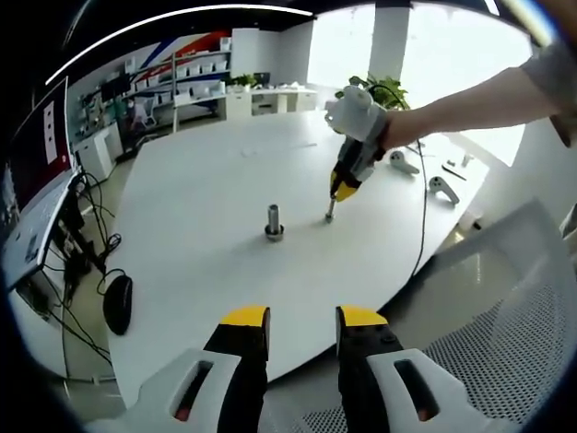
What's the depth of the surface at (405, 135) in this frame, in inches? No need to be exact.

9 inches, roughly.

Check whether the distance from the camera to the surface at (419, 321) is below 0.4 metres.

yes

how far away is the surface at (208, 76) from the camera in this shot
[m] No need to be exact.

Somewhere near 3.68 metres.

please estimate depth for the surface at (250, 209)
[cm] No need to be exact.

About 41 centimetres.

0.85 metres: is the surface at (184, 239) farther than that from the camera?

no

